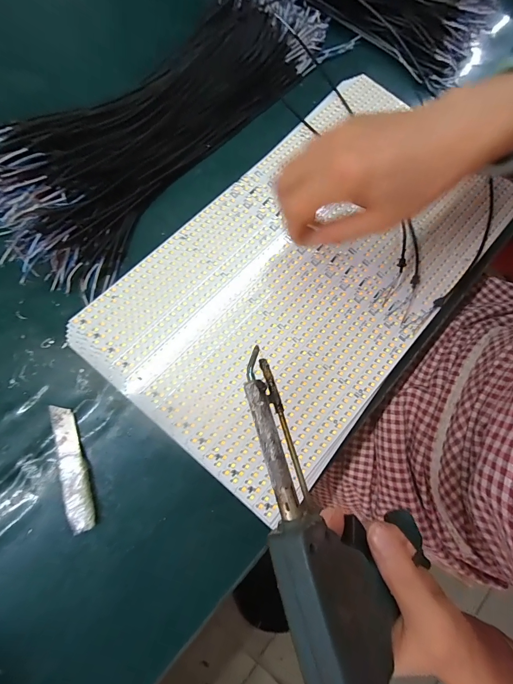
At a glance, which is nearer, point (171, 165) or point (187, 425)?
point (187, 425)

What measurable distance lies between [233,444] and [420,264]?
0.246m

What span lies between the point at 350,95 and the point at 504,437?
0.381 metres

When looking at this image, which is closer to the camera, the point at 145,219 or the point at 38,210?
the point at 38,210

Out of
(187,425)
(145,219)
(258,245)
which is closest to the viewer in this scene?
(187,425)

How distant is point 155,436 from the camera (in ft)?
0.971

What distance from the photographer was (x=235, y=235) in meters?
0.305

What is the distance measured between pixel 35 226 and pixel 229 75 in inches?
10.67

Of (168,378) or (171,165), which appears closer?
(168,378)

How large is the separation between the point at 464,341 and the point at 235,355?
28.3 centimetres

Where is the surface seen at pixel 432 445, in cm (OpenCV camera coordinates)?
(19.7, 11.5, 35.3)

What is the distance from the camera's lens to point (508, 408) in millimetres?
231

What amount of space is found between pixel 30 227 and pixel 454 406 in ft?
1.506

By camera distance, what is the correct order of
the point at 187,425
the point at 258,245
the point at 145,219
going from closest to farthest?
the point at 187,425, the point at 258,245, the point at 145,219

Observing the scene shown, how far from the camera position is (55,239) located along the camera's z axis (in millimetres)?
295

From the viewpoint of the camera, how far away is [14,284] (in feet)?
1.040

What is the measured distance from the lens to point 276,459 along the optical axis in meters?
0.189

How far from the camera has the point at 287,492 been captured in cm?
18.4

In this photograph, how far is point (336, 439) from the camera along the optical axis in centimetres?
26.8

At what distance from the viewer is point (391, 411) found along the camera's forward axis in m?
0.369

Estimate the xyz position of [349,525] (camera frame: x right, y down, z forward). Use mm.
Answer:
(62, 122, 215)

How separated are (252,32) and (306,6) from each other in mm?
117

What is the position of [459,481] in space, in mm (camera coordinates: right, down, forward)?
(208, 142, 324)
